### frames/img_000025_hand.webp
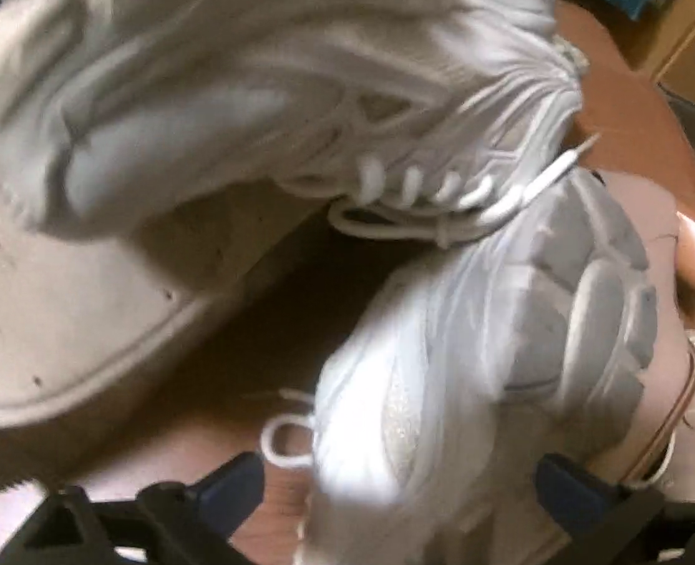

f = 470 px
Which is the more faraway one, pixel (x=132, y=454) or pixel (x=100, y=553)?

pixel (x=132, y=454)

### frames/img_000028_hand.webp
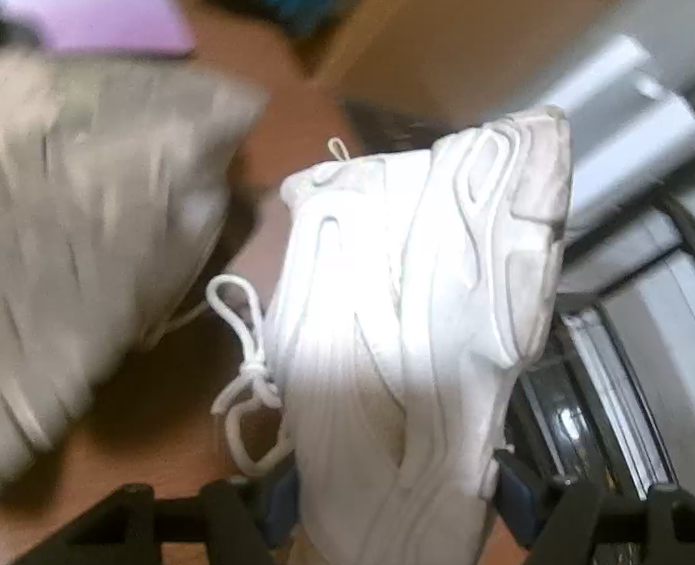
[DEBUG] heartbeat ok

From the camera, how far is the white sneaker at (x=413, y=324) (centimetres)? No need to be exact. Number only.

13

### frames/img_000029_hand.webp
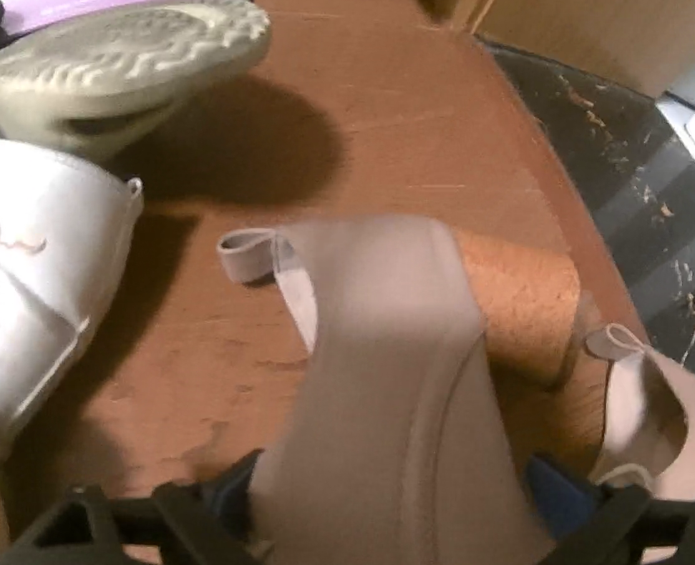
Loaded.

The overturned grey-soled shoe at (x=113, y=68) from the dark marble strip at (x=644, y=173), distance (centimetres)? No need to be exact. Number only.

39

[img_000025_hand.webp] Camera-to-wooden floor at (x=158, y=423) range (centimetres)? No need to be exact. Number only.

19

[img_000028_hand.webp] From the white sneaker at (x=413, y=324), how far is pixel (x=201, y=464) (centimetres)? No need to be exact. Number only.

20

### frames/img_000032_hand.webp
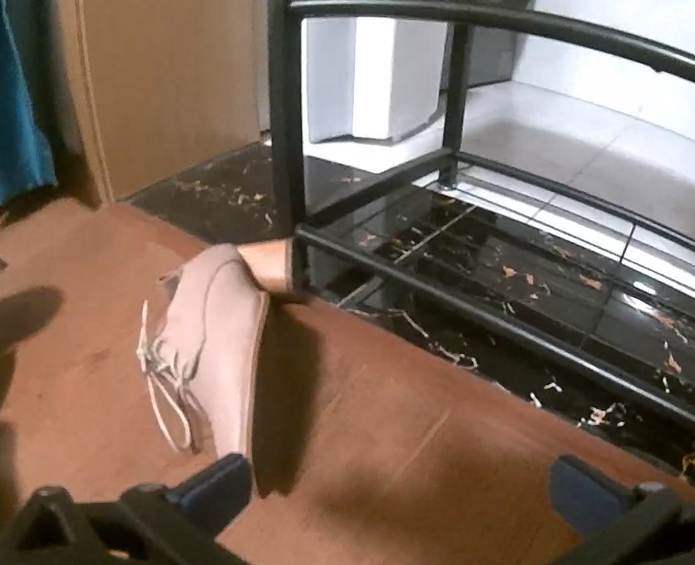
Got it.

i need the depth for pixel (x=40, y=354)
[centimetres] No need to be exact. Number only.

36

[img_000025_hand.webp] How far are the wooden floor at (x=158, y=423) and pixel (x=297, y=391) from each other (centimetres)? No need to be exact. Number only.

7

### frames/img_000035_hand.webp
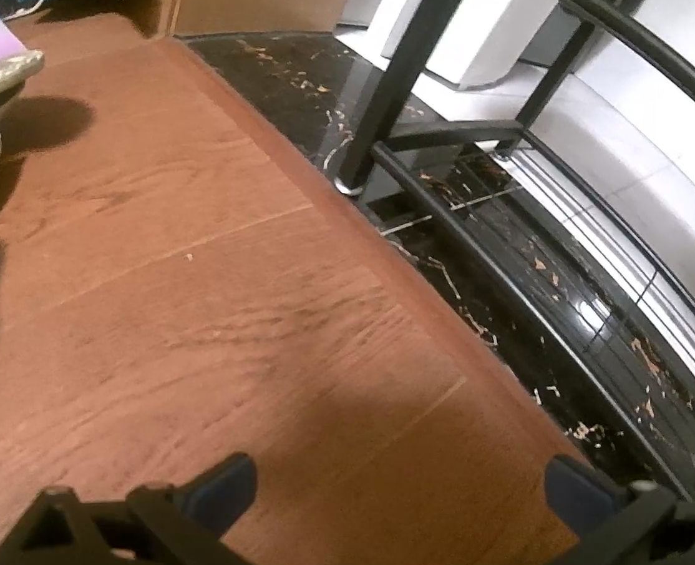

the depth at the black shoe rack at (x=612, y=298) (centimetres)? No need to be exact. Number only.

47

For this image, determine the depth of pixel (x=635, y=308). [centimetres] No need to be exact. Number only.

48

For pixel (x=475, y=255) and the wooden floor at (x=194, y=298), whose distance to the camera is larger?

pixel (x=475, y=255)

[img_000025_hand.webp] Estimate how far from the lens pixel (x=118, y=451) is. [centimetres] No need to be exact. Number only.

18

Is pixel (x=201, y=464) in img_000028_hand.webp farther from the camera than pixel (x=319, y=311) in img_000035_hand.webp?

nope

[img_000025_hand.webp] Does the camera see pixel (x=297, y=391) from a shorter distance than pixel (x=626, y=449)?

nope

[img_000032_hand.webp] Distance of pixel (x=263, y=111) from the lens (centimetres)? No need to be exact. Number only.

77

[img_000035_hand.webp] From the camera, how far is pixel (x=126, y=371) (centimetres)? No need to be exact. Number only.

24

